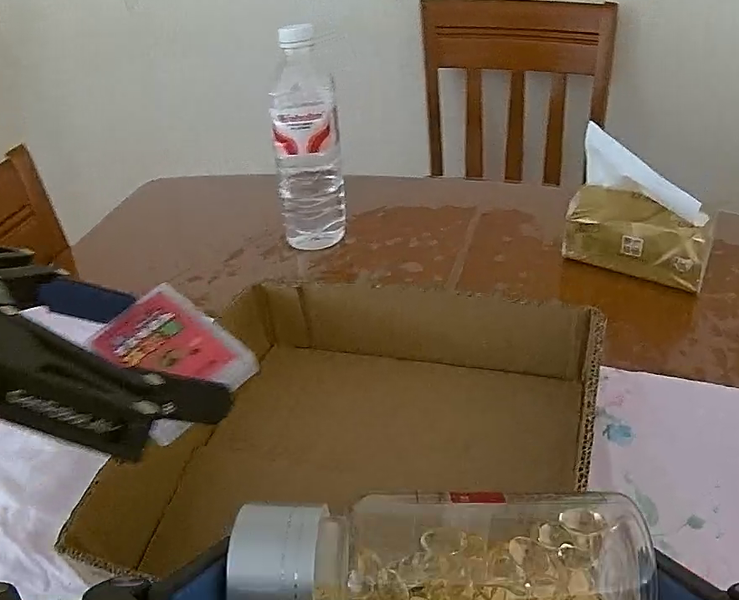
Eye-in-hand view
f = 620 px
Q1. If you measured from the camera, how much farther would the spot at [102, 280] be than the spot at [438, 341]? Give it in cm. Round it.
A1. Roughly 20 cm farther from the camera.

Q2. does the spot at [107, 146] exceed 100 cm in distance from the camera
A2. yes

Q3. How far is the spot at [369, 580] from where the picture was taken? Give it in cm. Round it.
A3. 11 cm.

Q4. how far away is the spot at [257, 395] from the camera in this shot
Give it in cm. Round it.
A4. It's about 44 cm away.

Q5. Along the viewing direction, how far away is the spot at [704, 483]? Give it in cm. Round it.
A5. About 34 cm.

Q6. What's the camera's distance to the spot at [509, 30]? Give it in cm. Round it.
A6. About 113 cm.

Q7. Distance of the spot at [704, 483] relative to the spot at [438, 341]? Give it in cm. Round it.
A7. Approximately 20 cm.

